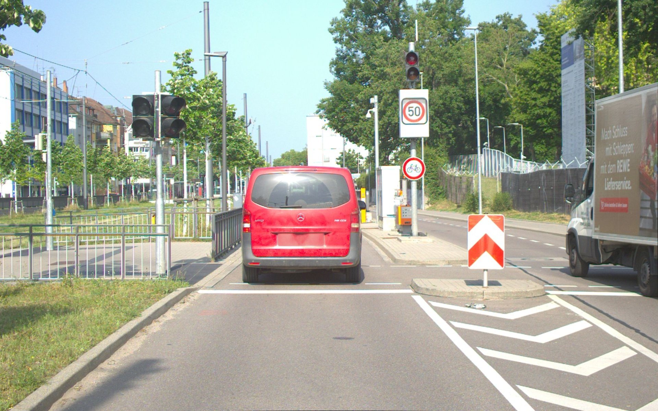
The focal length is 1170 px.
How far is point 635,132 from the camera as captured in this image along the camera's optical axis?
56.7 ft

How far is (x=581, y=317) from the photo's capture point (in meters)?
14.0

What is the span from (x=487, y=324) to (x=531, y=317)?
0.93m

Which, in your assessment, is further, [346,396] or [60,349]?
[60,349]

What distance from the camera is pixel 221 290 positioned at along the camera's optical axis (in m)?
17.4

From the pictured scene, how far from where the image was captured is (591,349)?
1120 cm

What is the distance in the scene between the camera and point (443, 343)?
1173 centimetres

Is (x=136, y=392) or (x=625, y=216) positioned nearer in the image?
(x=136, y=392)

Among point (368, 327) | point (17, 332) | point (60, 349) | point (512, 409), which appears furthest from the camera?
point (368, 327)

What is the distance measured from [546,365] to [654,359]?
3.53 ft

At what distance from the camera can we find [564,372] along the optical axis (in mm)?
9730

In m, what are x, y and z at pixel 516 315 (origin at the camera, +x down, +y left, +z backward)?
(1.36, -2.26, -13.99)

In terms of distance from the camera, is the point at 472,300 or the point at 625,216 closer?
the point at 472,300

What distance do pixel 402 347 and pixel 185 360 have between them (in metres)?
2.30

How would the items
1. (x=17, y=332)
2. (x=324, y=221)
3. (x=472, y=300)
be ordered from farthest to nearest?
(x=324, y=221) → (x=472, y=300) → (x=17, y=332)

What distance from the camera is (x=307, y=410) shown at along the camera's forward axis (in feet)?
26.3

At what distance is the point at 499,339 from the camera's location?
11.8 metres

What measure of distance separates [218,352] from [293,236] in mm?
6536

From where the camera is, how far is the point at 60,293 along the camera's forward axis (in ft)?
52.9

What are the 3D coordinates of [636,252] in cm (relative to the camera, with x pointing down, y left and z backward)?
(80, -491, -1865)

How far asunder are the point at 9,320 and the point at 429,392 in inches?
218

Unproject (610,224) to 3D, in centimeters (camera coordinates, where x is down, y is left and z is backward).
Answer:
(37, -449, -1857)

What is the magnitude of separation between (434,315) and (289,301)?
2431 millimetres
